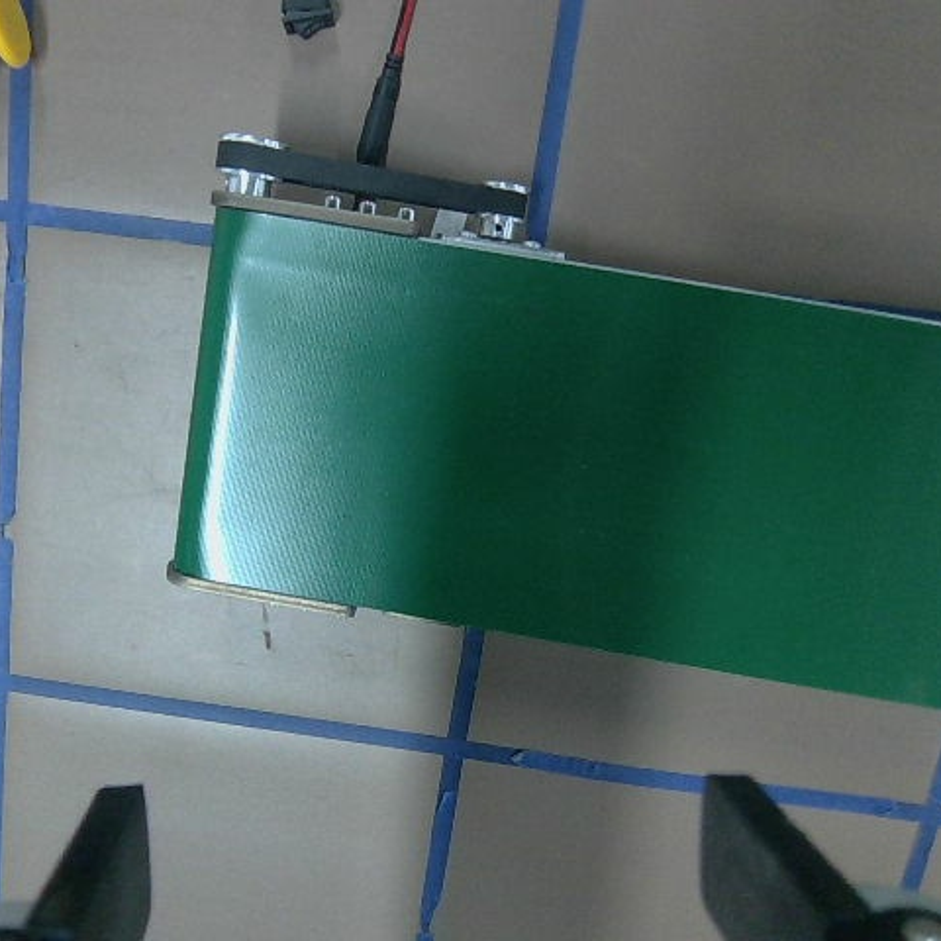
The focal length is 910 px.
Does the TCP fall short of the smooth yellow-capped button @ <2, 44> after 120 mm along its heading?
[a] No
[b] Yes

b

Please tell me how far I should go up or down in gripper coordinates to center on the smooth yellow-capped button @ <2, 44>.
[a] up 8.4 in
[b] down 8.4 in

a

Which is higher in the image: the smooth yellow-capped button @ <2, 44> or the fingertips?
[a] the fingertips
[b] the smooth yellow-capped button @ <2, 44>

b

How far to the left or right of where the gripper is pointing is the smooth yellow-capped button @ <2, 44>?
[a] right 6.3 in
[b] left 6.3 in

b

